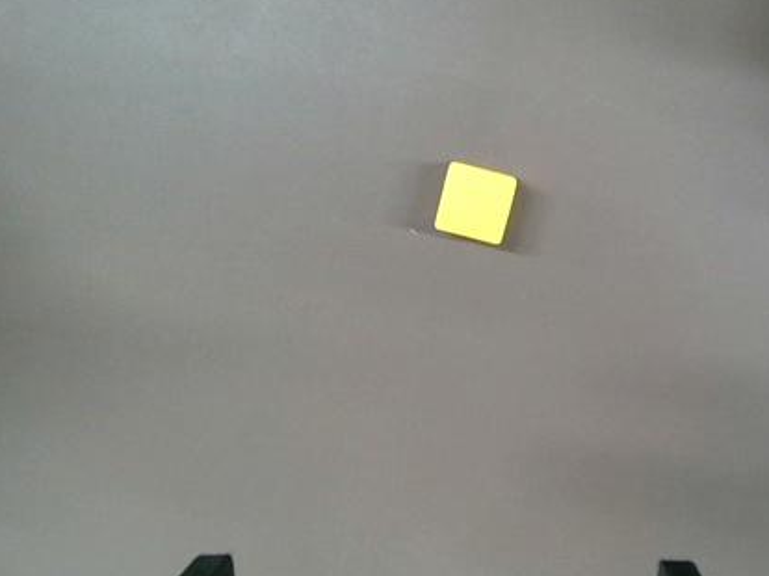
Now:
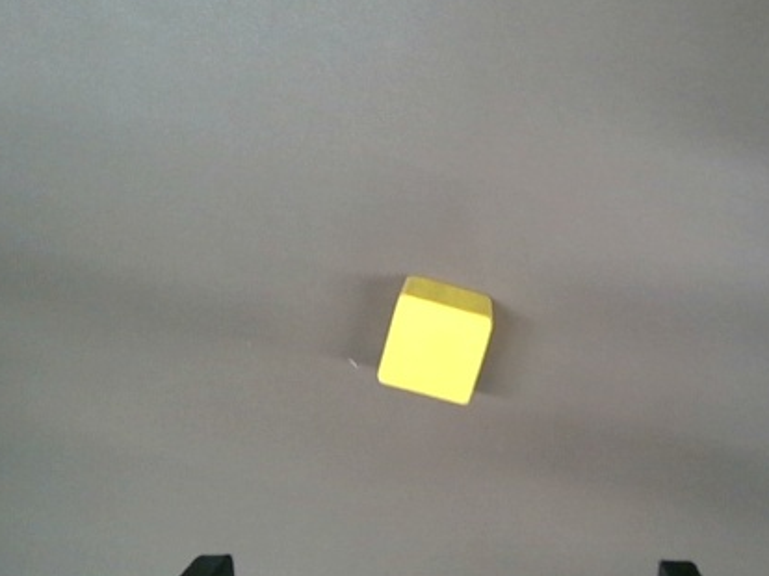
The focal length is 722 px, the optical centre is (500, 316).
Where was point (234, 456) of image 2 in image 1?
[323, 308]
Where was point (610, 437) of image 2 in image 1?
[609, 286]
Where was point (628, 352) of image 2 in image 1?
[620, 216]
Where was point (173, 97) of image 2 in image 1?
[282, 33]
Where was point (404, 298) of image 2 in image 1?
[453, 164]
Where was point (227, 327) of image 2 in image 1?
[319, 206]
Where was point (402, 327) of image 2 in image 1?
[452, 186]
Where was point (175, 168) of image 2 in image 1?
[283, 85]
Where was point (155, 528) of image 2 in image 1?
[261, 370]
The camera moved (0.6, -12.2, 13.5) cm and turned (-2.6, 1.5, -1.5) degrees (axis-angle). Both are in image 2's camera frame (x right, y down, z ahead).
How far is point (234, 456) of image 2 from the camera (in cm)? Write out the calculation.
Match in image 1: (323, 308)
Lens distortion: small
With the camera's turn undone = (323, 308) rotated by (2.6, -1.5, 1.5) degrees = (303, 270)
Shift in y = 270 - 456 = -186 px
Pixels from centre = 270 - 316 = -46 px
Depth = (focal length · move down - pixels from centre · move ahead) / shift = (722 · (-12.2) - (-46) · 13.5) / (-186) = (-8808.4 - (-621)) / (-186) = -8187.4 / (-186) = 44.0 cm
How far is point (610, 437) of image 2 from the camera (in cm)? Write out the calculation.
Match in image 1: (609, 286)
Lens distortion: small
With the camera's turn undone = (609, 286) rotated by (2.6, -1.5, 1.5) degrees = (591, 256)
Shift in y = 256 - 437 = -181 px
Pixels from centre = 256 - 316 = -60 px
Depth = (focal length · move down - pixels from centre · move ahead) / shift = (722 · (-12.2) - (-60) · 13.5) / (-181) = (-8808.4 - (-810)) / (-181) = -7998.4 / (-181) = 44.2 cm
